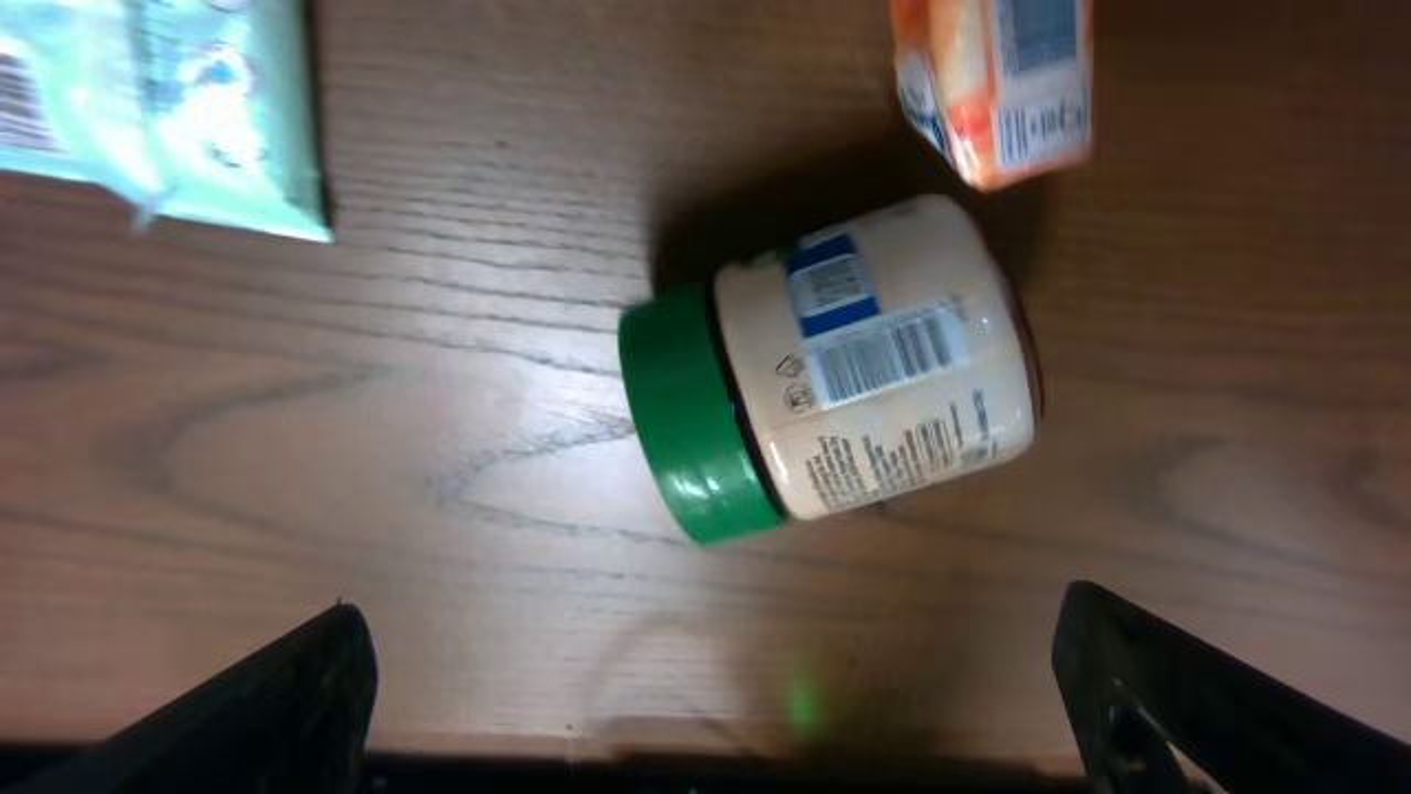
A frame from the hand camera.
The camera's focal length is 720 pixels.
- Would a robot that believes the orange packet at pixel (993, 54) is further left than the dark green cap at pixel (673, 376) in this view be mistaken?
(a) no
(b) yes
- (b)
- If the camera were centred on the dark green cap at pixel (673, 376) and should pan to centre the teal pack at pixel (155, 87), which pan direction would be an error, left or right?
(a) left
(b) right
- (b)
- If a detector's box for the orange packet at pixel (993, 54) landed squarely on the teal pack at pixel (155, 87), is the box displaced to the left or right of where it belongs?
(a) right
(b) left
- (b)
